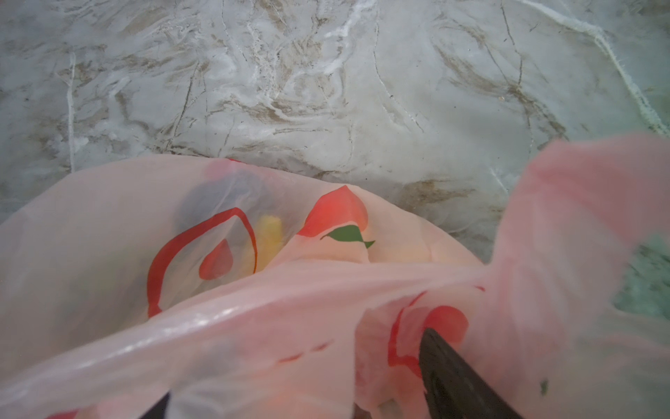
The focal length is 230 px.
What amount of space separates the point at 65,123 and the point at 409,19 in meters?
0.396

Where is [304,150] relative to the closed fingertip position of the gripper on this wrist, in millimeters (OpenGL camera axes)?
(-23, 100, -127)

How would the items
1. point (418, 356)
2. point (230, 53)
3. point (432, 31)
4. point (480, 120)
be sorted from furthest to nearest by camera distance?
1. point (230, 53)
2. point (432, 31)
3. point (480, 120)
4. point (418, 356)

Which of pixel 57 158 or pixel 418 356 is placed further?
pixel 57 158

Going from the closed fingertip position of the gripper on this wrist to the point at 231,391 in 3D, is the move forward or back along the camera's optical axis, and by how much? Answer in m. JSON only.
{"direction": "back", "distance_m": 0.018}

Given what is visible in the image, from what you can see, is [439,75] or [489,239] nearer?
[489,239]

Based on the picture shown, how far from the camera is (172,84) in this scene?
26.2 cm

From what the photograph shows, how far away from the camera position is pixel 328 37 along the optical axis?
0.836 feet

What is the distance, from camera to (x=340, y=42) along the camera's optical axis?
25.1 centimetres

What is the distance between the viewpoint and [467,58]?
22.8 cm

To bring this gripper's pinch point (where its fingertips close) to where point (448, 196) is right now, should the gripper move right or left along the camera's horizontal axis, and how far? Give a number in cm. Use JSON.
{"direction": "right", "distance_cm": 10.0}

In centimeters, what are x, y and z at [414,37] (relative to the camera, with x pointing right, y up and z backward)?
(8.7, 16.4, -24.2)

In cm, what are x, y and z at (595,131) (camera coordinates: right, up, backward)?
(22.2, 5.9, -19.5)

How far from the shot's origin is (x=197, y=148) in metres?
0.236

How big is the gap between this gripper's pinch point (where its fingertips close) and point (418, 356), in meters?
0.044

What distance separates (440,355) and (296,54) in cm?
27.6

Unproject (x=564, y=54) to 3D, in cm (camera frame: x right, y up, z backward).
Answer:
(21.8, 13.3, -21.8)

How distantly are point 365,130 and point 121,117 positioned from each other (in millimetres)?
266

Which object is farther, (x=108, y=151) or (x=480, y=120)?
(x=108, y=151)

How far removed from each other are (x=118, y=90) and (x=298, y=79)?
21.2 cm

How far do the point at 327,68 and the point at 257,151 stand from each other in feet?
0.360

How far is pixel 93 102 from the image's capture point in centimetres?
26.8

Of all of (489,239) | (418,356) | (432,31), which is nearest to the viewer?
(418,356)

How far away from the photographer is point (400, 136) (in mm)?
214

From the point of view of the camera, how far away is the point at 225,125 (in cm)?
23.9

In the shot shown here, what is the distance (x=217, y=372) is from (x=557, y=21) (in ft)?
1.218

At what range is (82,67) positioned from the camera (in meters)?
0.286
